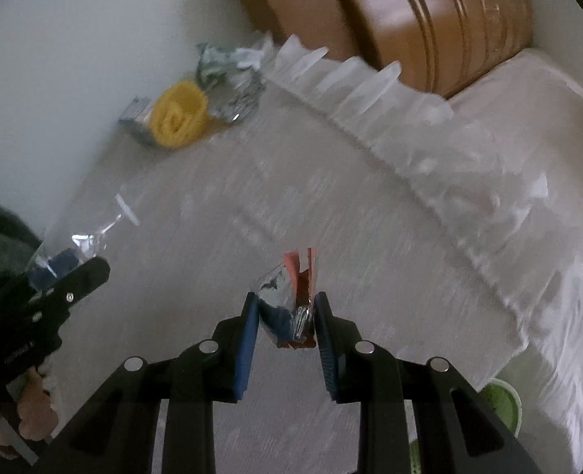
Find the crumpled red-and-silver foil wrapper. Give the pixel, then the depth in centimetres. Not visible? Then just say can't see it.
(294, 291), 10.8 cm

